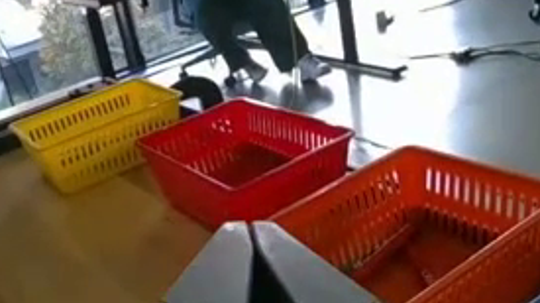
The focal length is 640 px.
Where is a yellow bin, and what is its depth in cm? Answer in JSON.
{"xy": [79, 138], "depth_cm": 58.5}
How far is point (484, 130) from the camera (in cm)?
242.4
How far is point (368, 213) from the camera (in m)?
0.40
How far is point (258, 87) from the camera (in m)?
3.44
